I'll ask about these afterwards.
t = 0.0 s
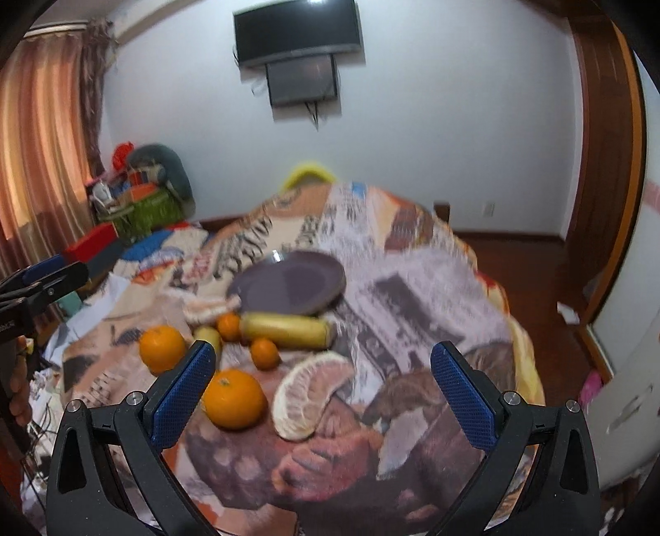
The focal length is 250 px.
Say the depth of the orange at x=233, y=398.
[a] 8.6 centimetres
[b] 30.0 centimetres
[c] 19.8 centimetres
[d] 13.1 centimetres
[c] 19.8 centimetres
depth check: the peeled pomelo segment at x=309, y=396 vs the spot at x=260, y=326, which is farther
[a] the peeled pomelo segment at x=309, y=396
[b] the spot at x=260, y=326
[b] the spot at x=260, y=326
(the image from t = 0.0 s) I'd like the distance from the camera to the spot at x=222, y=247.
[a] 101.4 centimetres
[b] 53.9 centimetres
[b] 53.9 centimetres
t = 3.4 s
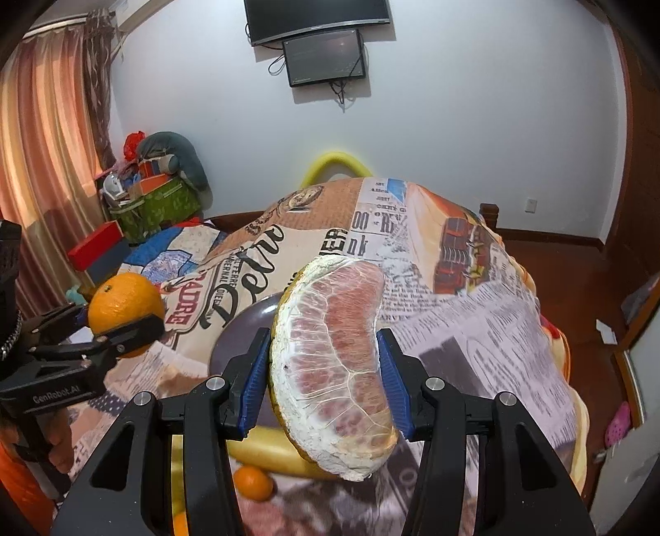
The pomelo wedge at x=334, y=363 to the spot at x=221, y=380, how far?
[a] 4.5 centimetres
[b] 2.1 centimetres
[a] 4.5 centimetres
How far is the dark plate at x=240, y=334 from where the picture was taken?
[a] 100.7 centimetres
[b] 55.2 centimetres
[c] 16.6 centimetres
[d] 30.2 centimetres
[d] 30.2 centimetres
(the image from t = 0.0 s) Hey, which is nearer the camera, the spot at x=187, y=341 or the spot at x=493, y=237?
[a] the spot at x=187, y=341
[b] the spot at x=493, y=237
[a] the spot at x=187, y=341
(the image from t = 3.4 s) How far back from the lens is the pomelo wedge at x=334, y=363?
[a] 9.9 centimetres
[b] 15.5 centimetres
[a] 9.9 centimetres
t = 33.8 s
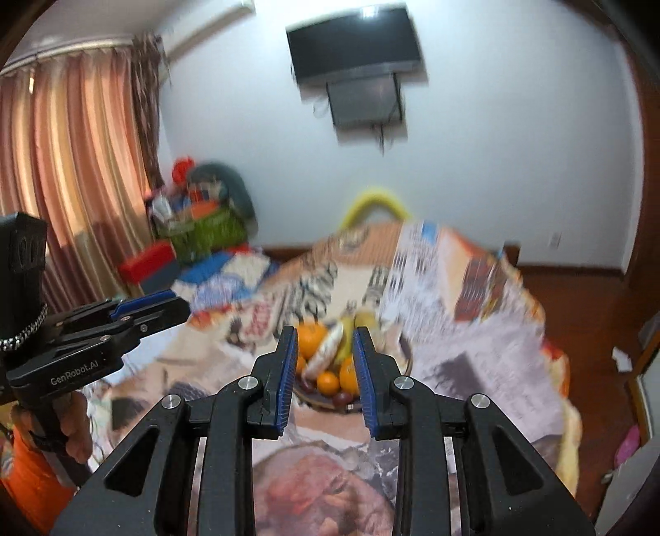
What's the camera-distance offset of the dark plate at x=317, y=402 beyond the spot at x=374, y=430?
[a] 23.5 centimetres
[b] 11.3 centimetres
[a] 23.5 centimetres
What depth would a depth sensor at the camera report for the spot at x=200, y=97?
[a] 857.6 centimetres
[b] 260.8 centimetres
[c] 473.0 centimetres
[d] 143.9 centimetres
[d] 143.9 centimetres
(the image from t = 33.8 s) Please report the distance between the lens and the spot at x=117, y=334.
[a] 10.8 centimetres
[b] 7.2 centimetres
[a] 10.8 centimetres
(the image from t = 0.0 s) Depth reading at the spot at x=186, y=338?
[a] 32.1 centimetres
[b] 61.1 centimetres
[a] 32.1 centimetres
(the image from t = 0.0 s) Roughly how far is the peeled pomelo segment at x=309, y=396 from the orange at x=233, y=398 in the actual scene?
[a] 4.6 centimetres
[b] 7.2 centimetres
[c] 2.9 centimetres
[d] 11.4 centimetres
[b] 7.2 centimetres
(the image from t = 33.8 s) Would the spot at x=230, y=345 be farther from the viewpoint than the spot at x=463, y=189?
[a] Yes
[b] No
[b] No
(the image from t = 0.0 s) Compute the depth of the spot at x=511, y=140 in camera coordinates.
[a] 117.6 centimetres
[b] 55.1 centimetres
[a] 117.6 centimetres
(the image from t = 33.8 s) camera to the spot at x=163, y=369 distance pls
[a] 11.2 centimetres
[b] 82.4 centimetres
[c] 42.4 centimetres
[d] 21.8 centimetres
[c] 42.4 centimetres
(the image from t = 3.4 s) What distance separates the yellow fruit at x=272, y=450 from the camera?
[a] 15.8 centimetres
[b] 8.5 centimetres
[a] 15.8 centimetres
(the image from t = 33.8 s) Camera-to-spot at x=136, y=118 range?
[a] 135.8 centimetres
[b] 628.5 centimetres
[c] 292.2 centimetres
[a] 135.8 centimetres
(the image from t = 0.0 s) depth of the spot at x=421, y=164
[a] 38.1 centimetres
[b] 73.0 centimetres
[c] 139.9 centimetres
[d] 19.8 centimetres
[c] 139.9 centimetres
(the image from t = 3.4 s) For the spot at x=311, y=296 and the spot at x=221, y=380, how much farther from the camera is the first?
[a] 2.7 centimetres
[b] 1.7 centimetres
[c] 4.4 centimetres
[c] 4.4 centimetres
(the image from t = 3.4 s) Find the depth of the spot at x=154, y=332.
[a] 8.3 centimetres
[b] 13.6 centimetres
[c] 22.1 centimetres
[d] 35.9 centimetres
[b] 13.6 centimetres
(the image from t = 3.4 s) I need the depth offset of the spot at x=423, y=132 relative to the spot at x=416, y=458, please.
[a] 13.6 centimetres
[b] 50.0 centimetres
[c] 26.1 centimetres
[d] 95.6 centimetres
[d] 95.6 centimetres
